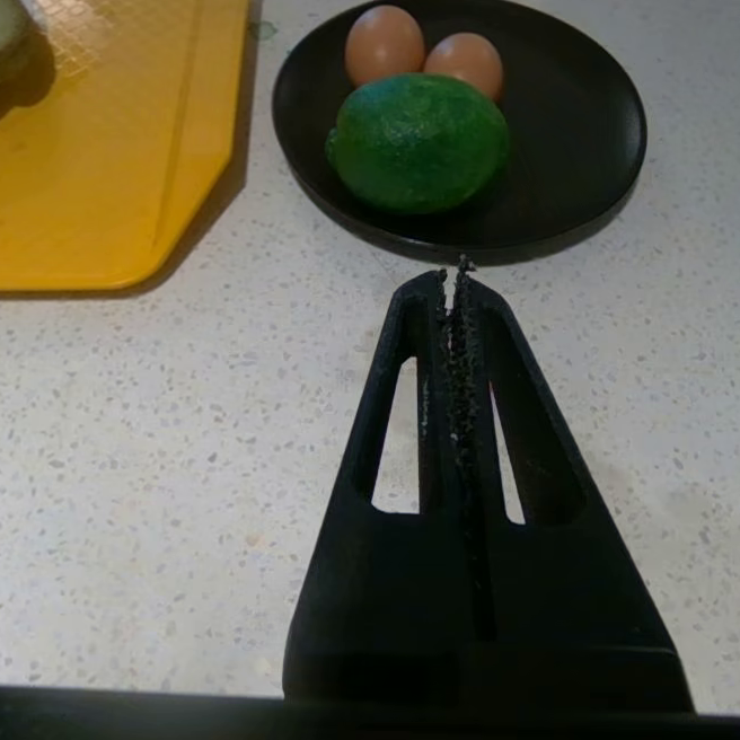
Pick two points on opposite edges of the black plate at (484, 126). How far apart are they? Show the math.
Real span ≈ 19.8 cm
Edge pixels: (273, 115), (645, 136)
Apparent span = sqrt((645 - 273)^2 + (136 - 115)^2) = 373 px
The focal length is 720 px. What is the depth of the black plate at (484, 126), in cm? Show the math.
Distance = focal length * real span / apparent span = 720 * 19.8 / 373 = 38.2 cm
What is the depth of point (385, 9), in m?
0.384
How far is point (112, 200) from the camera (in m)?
0.367
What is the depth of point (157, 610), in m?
0.267
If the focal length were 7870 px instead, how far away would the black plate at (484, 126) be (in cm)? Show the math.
Distance = focal length * real span / apparent span = 7870 * 19.8 / 373 = 417.8 cm
